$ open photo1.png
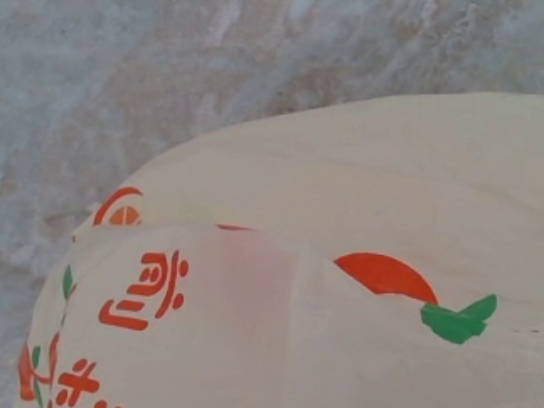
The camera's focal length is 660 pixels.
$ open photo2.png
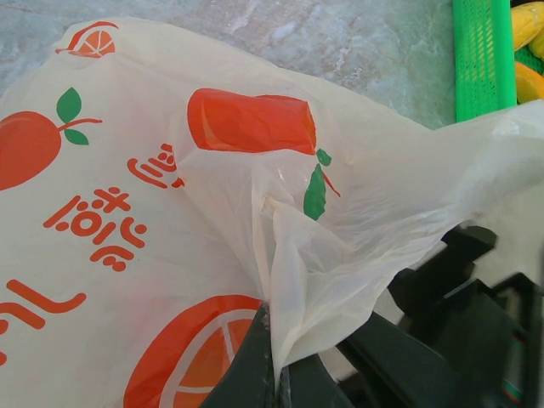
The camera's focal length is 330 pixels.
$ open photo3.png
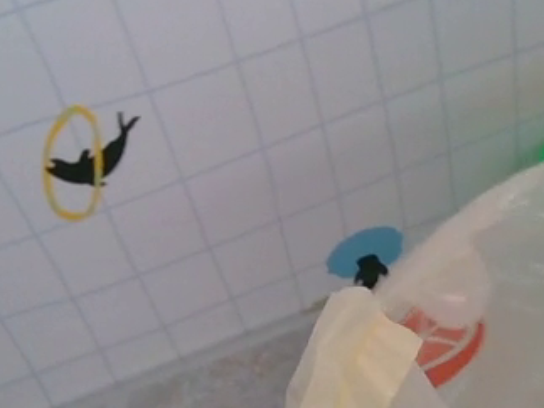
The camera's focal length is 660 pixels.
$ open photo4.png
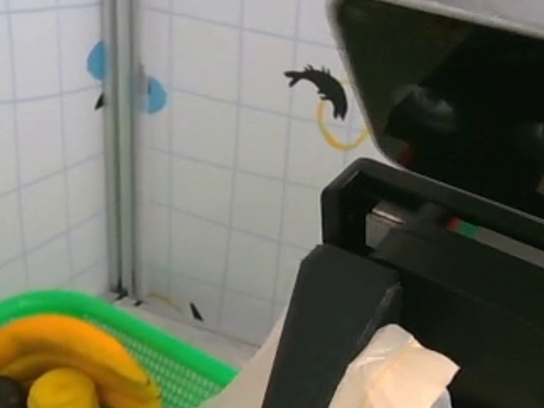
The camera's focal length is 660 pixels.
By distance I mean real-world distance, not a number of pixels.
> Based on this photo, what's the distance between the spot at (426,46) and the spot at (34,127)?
about 729 mm
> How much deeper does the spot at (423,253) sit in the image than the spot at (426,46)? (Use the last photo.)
about 32 mm
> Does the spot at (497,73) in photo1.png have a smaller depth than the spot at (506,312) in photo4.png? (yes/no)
no
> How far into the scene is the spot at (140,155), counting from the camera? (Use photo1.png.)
about 384 mm
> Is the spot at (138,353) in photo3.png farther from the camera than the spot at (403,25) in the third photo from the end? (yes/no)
yes
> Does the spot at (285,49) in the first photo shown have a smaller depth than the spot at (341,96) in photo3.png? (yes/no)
yes
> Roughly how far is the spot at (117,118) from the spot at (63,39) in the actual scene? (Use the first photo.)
about 66 mm
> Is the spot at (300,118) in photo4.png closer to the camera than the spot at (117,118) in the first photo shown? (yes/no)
no
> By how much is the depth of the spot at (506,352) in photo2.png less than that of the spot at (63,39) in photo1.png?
307 mm
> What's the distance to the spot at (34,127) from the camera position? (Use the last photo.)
about 762 mm
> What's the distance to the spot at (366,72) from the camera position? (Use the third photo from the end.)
about 368 mm
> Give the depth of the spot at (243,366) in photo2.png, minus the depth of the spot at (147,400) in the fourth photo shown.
-569 mm
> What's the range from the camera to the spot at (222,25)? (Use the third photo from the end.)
about 340 mm
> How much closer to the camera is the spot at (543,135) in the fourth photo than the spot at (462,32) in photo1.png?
274 mm
